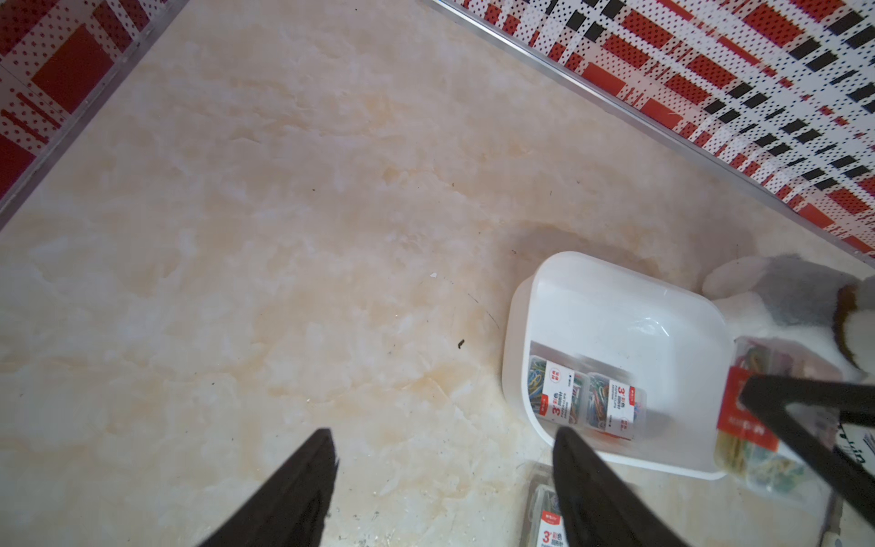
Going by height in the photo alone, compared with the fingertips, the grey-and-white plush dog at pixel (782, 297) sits higher.
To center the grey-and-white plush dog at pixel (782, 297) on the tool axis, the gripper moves 0.366 metres to the right and 0.085 metres down.
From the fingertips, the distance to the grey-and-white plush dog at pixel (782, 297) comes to 0.435 metres.
